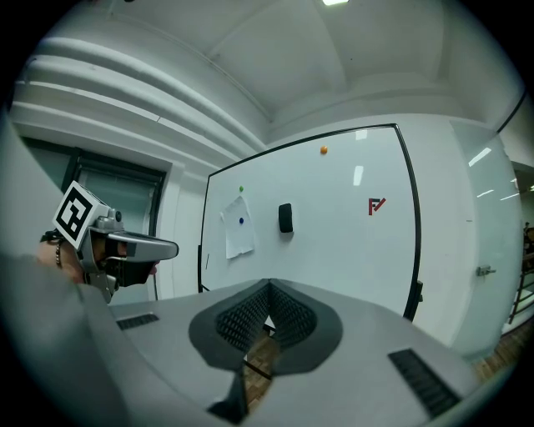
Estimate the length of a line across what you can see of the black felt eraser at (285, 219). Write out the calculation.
Physical size ≈ 11.1 cm
Opposite edges: (285, 203), (285, 232)
Size in pixels = 232 − 203 = 29 px
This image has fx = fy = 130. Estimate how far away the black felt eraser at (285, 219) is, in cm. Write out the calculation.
Depth = focal length × physical size / size in pixels = 130 × 11.1 / 29 = 49.8 cm
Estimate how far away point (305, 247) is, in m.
0.46
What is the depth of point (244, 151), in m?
1.11
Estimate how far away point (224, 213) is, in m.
0.77
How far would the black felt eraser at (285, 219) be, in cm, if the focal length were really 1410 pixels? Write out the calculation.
Depth = focal length × physical size / size in pixels = 1410 × 11.1 / 29 = 539.7 cm
